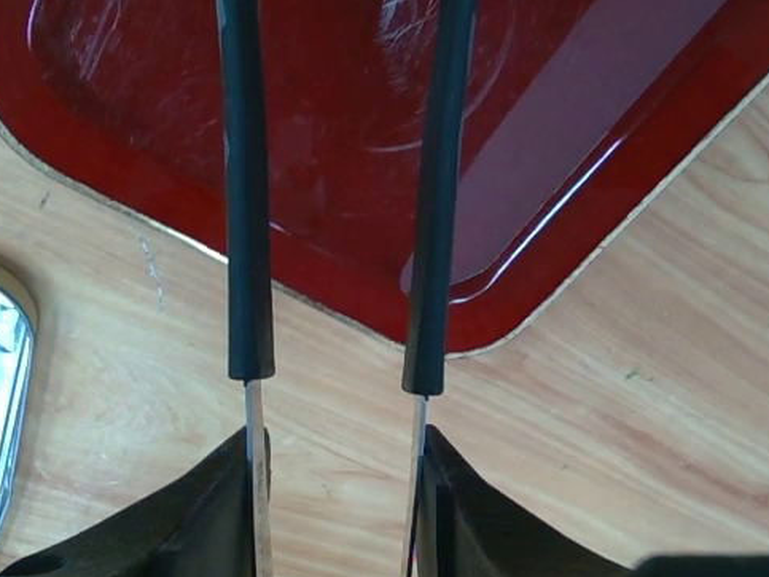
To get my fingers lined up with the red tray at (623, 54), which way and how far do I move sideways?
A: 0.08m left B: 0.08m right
B: 0.08m right

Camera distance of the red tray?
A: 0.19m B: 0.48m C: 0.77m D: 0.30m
A: 0.19m

